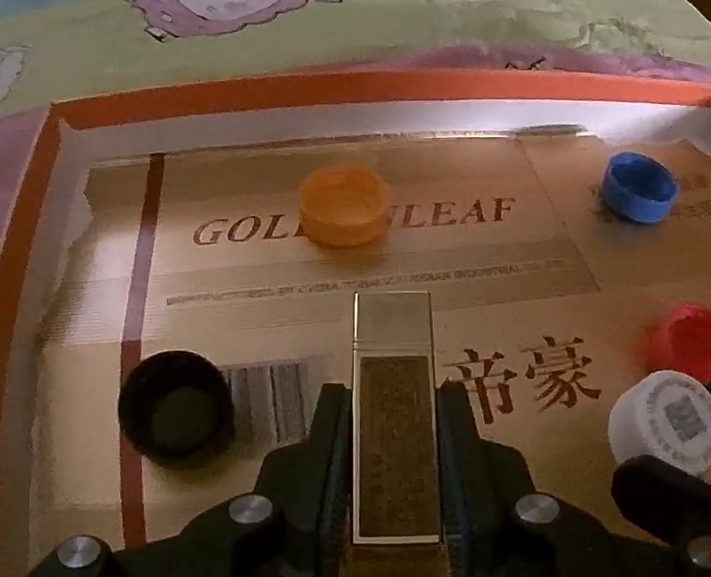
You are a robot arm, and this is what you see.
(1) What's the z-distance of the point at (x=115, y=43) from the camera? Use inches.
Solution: 10.5
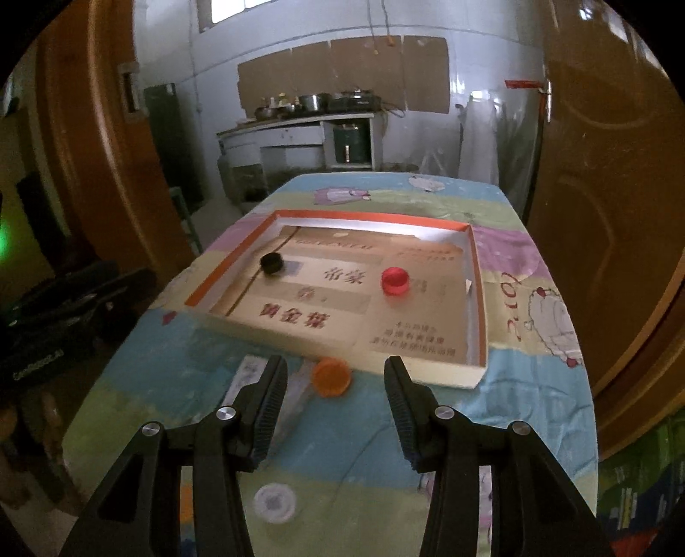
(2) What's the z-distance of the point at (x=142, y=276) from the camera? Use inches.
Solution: 5.1
